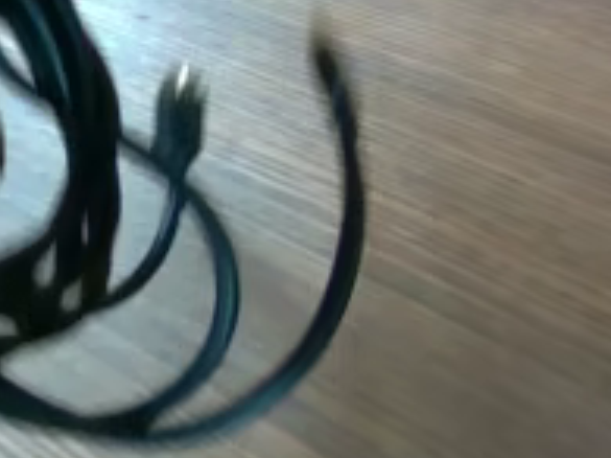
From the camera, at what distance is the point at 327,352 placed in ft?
1.262

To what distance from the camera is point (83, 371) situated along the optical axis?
1.326 feet

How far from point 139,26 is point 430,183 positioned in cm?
13.3

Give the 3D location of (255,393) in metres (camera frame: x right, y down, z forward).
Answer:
(-0.020, 0.061, 0.388)

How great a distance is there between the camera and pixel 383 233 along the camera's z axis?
386 millimetres

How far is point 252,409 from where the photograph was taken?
38.8 cm

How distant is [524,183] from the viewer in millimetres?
378

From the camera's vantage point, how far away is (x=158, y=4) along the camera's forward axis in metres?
0.419

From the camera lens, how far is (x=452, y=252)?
1.247 feet

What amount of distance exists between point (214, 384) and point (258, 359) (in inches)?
0.77

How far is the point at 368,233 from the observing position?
1.271 feet

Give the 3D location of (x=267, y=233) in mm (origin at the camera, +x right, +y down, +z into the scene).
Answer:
(-16, 2, 396)

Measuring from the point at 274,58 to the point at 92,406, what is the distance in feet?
0.507

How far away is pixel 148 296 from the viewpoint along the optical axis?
40.2cm

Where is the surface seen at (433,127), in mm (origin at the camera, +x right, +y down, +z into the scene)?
(43, -36, 388)
